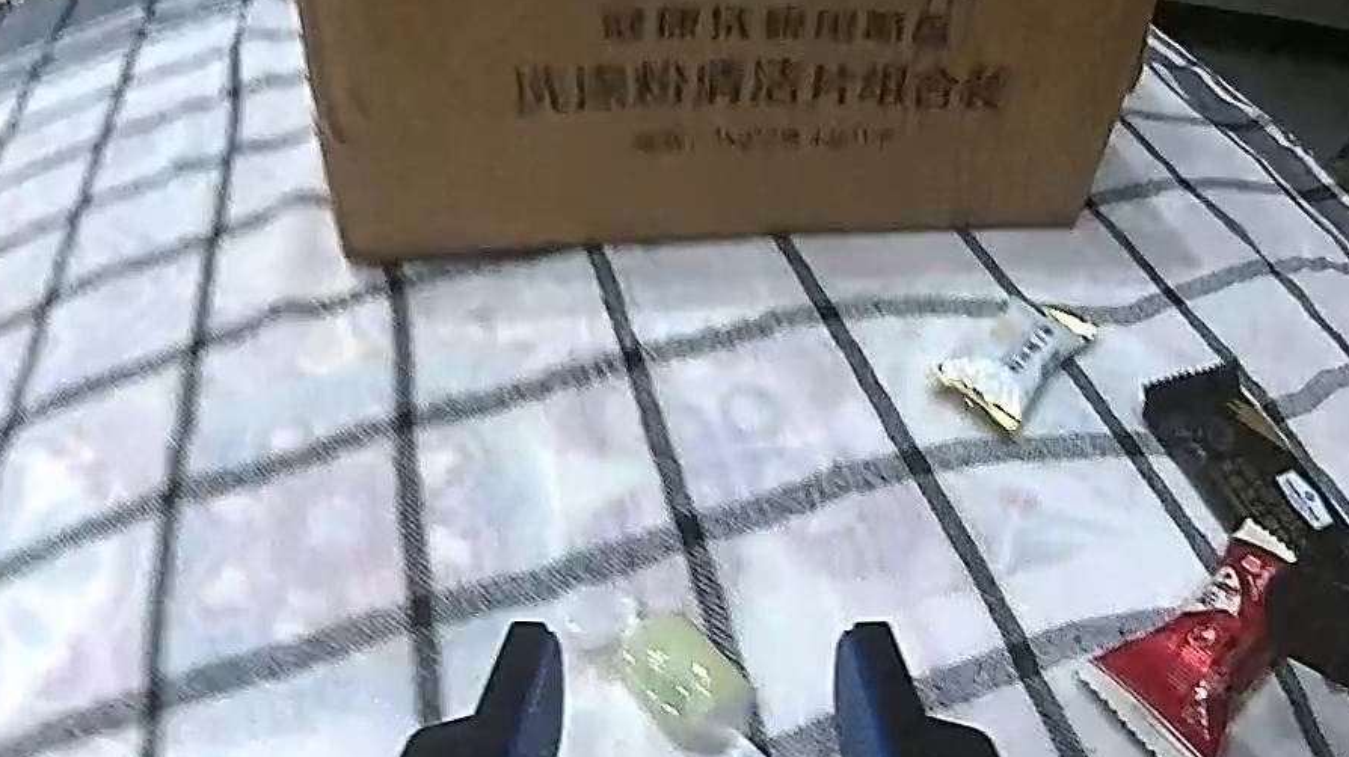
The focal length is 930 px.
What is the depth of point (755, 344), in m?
0.24
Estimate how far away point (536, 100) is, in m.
0.22
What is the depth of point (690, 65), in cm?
21.9
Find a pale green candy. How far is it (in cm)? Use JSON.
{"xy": [670, 664], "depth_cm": 16.4}
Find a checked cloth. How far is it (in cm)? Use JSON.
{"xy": [74, 514], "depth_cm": 18.6}
